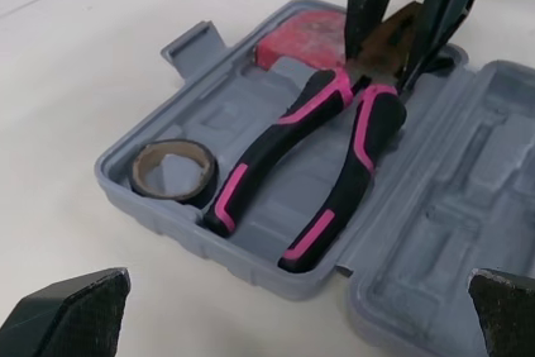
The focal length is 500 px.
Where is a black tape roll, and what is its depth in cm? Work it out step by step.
Position in the image: (148, 160)
Endpoints: (134, 161), (217, 178)
Size in pixels = sqrt((217 - 134)^2 + (178 - 161)^2) = 85 px
True size: about 4.1 cm
Distance from the camera = focal length * true size / size in pixels = 500 * 4.1 / 85 = 24.1 cm
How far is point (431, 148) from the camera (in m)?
0.24
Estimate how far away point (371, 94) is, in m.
0.24
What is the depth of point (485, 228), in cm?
22.2
